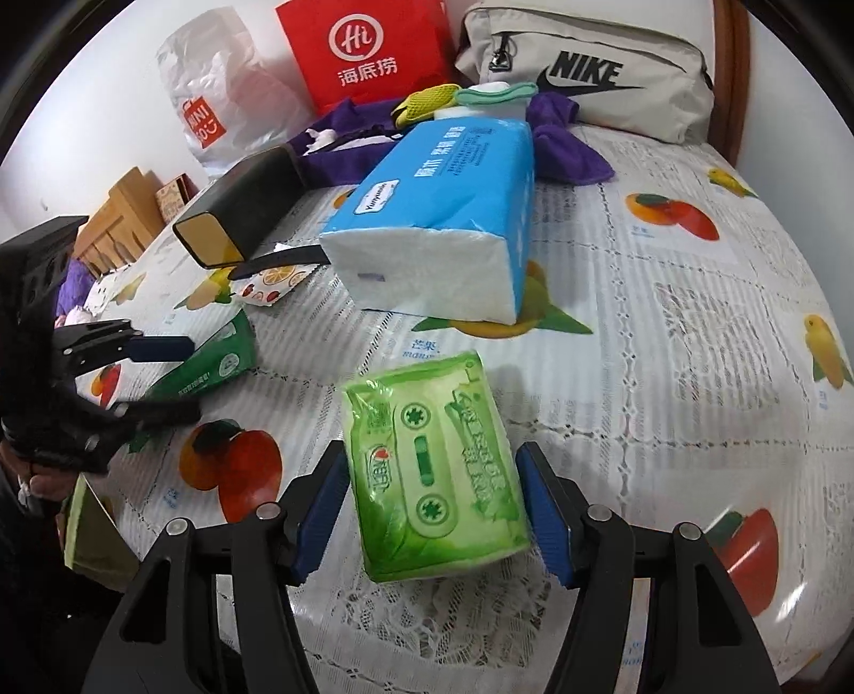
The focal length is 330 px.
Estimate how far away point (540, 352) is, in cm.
14.5
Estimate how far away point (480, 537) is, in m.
0.087
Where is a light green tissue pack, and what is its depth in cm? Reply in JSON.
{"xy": [434, 478], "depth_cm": 9.6}
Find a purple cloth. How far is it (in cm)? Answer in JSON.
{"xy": [561, 157], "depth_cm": 20.4}
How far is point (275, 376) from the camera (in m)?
0.167
